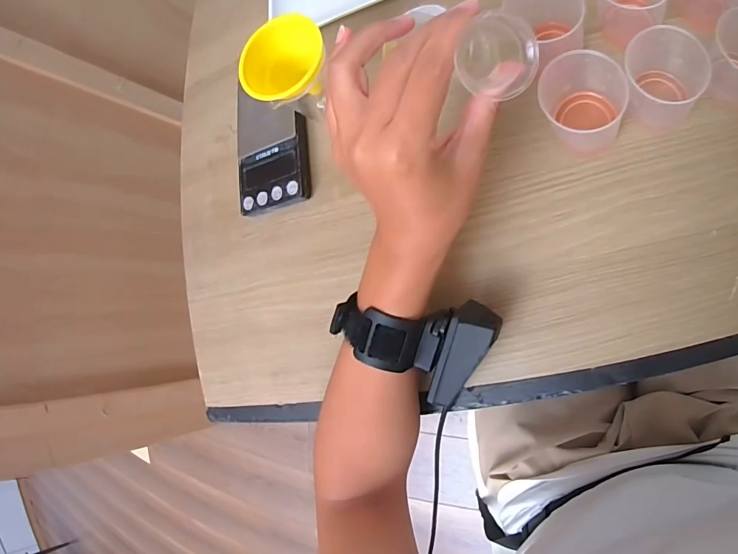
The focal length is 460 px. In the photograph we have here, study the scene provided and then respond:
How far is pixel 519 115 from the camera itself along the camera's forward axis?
30.2 centimetres

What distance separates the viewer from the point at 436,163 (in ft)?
0.679

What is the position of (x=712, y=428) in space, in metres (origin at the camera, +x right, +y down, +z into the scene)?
(0.333, 0.167, 0.346)

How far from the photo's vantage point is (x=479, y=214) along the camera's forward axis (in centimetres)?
31.5

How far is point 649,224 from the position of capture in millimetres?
257

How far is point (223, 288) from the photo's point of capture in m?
0.422

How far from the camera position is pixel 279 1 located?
1.270ft

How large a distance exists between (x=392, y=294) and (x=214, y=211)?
0.800 ft

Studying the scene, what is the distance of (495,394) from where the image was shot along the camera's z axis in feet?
1.005

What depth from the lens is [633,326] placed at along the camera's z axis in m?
0.264

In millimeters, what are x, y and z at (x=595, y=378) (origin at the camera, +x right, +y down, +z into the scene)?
(150, 73, 278)

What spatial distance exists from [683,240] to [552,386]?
0.136 m

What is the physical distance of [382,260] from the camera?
26.2cm

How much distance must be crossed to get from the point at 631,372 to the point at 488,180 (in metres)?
0.170

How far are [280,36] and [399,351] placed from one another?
0.224 metres

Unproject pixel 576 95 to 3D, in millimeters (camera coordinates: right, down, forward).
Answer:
(137, -124, 268)
